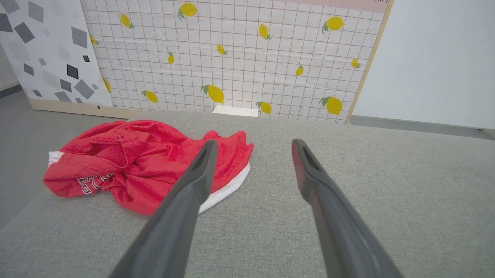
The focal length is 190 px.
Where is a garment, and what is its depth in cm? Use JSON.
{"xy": [128, 158], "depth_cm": 25.4}
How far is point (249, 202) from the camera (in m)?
0.25
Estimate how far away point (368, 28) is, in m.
0.75
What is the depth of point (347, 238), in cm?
7.1
